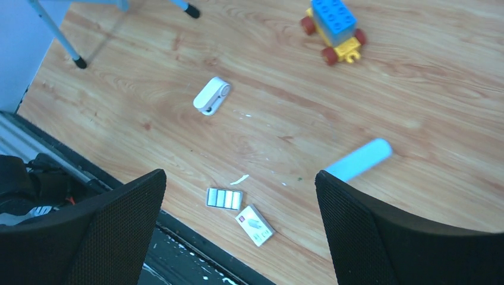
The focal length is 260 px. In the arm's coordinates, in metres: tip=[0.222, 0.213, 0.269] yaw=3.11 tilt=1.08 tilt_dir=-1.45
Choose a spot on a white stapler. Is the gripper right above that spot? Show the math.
White stapler: pixel (210, 97)
Spot straight below the gripper: (293, 184)
Offset right in the picture ≈ -0.122 m
Offset up in the picture ≈ 0.137 m
Picture right, in the arm's axes = (cos(yaw), sin(yaw)) = (cos(3.11), sin(3.11)) = (-1.000, 0.032)
Picture up, in the arm's axes = (-sin(yaw), cos(yaw)) = (-0.032, -1.000)
Move = offset right × picture right + offset up × picture up = -0.122 × (-1.000, 0.032) + 0.137 × (-0.032, -1.000) = (0.118, -0.141) m
Goal = tip + move = (0.222, 0.213) + (0.118, -0.141) = (0.340, 0.072) m
Length of the move = √(0.118² + (-0.141)²) = 0.184 m
Lined up (within 0.02 m)? 0.184 ≥ 0.02, so no
